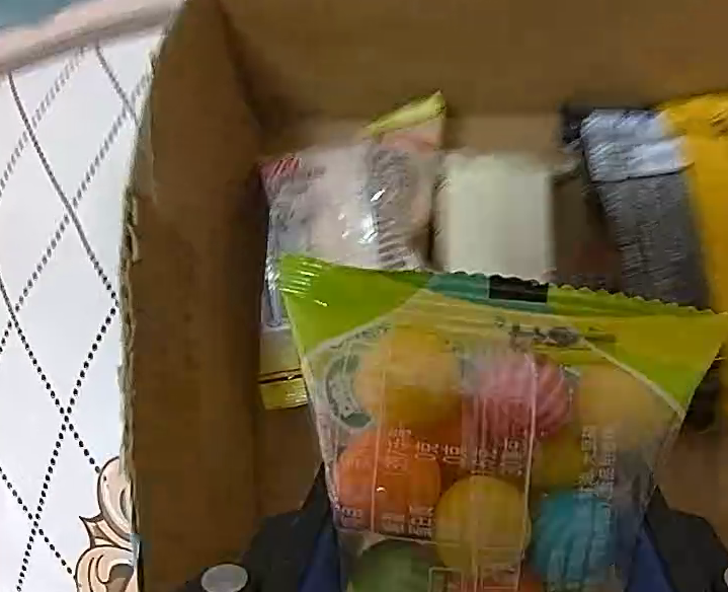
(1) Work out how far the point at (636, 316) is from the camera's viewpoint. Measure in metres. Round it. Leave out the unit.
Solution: 0.08
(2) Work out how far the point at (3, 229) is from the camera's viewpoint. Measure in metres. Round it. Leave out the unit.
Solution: 0.30
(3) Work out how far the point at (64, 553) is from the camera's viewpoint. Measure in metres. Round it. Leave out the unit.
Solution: 0.27
